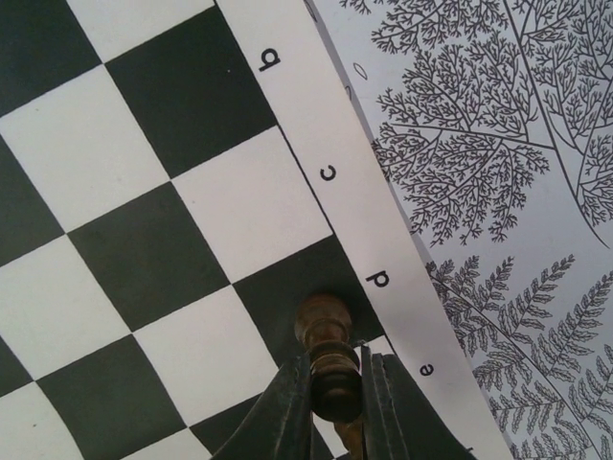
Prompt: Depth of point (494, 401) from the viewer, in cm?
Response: Its depth is about 14.1 cm.

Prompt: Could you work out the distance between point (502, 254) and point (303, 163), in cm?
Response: I get 7.2 cm.

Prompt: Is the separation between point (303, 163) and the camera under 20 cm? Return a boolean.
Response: True

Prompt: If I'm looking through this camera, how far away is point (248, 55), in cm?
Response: It's roughly 12.0 cm from the lens.

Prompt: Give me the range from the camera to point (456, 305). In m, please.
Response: Depth: 0.135 m.

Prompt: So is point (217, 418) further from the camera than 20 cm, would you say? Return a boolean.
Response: False

